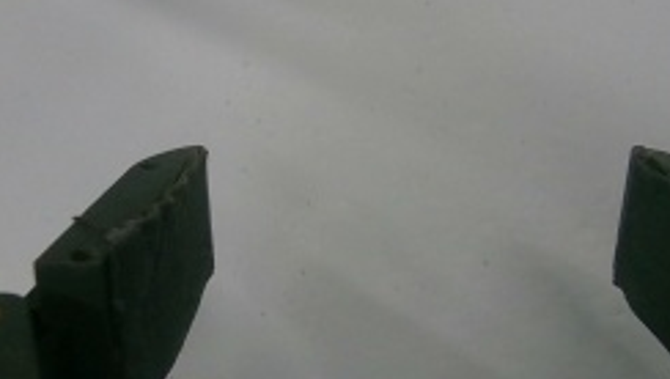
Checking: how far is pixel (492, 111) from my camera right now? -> 14.0 centimetres
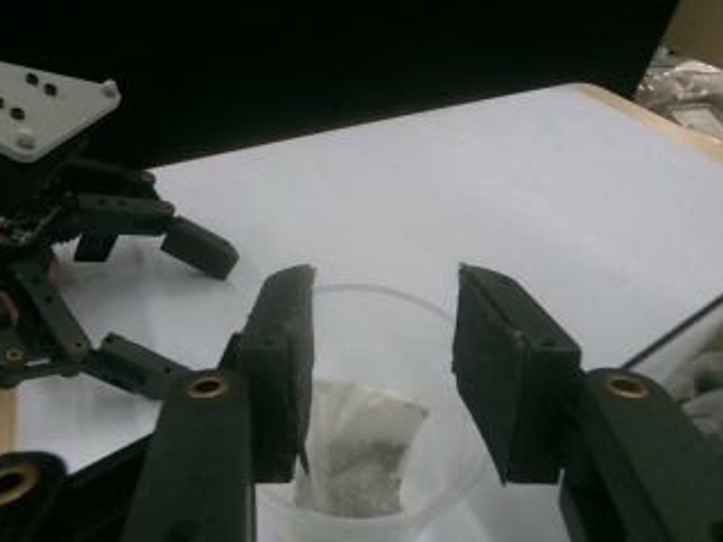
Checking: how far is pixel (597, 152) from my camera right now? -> 40.4 centimetres
